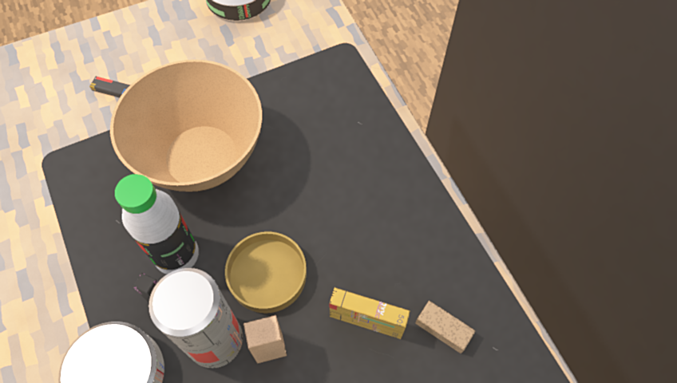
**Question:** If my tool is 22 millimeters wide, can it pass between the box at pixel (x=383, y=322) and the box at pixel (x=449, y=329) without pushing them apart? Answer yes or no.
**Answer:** No.

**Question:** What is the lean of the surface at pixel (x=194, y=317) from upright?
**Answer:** 90°.

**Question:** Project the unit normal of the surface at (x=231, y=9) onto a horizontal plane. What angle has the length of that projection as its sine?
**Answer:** 89°.

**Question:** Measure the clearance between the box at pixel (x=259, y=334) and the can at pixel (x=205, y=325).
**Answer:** 10 millimeters.

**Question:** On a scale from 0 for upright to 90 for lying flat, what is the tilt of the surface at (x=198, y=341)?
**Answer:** 0°.

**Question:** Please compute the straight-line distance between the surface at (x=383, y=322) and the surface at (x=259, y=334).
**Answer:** 112 millimeters.

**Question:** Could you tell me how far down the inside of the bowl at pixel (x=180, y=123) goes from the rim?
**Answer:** 73 millimeters.

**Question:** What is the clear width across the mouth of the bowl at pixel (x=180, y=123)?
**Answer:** 144 millimeters.

